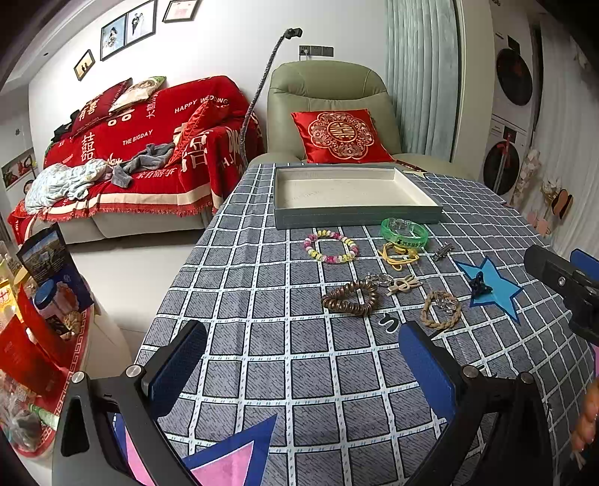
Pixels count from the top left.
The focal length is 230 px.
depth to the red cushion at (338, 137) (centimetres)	95
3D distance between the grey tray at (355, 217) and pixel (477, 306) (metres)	0.22
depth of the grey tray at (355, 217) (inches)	14
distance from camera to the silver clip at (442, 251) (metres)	0.30
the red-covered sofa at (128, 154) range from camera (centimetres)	126
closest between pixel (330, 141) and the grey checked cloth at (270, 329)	grey checked cloth at (270, 329)
